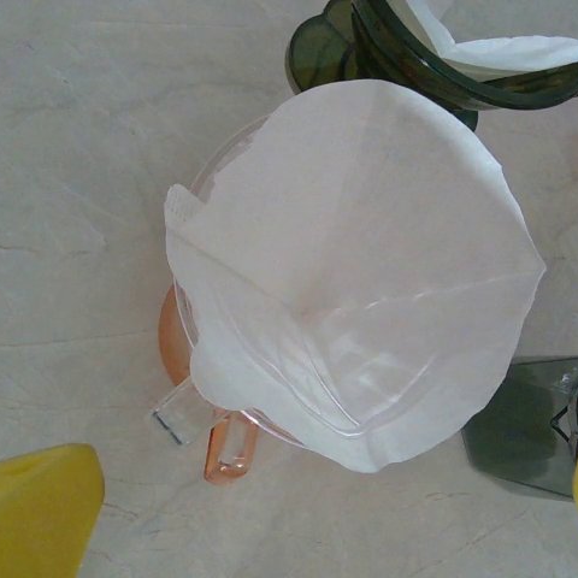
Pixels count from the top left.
In image terms, is the pink dripper at 226,452 left of the end effector? Reply YES or NO.
YES
Teleop check — nudging the hand 0.17m forward, would it still be short of the pink dripper at 226,452? Reply YES or NO.
NO
